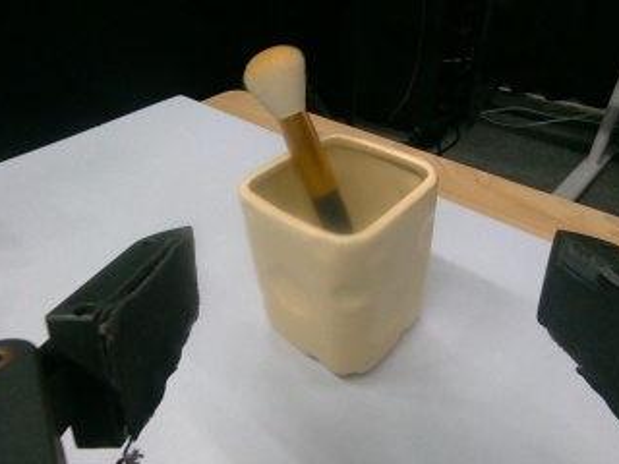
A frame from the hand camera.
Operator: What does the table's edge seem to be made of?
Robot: It seems to be made of light wood or a wood-look material.
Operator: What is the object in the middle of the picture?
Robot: It is a cream-colored, squarish cup with something standing in it.
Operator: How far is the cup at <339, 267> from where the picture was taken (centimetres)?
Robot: 18.4
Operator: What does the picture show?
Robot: A soft-bristled brush stands in a cream-colored squarish cup on a white-topped table, with dark gripper fingers on either side.
